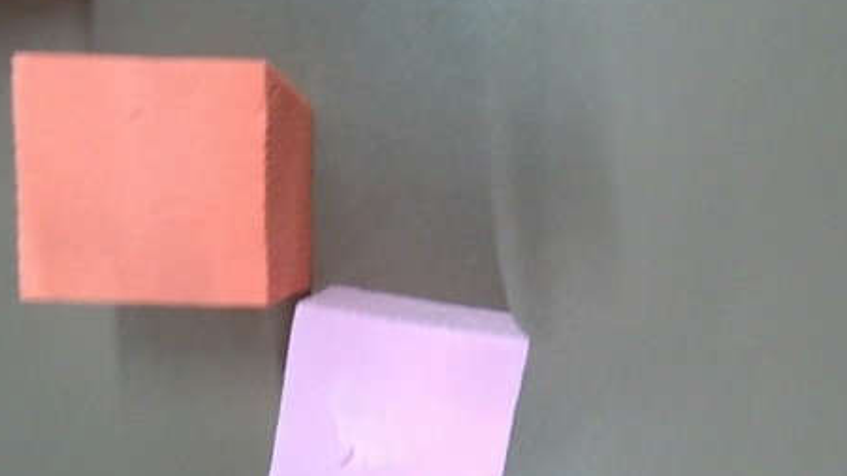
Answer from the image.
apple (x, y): no apple visible
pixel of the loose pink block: [396, 426]
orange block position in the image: [142, 206]
